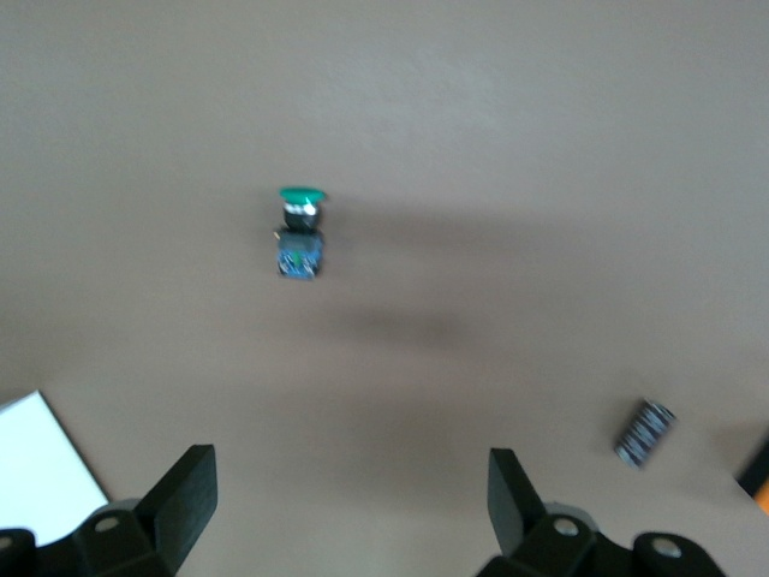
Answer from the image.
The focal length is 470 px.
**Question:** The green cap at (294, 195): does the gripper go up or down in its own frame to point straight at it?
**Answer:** It's up.

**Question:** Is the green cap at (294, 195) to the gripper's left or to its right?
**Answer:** Left, judging by the image.

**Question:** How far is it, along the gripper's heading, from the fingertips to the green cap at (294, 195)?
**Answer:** 255 mm forward.

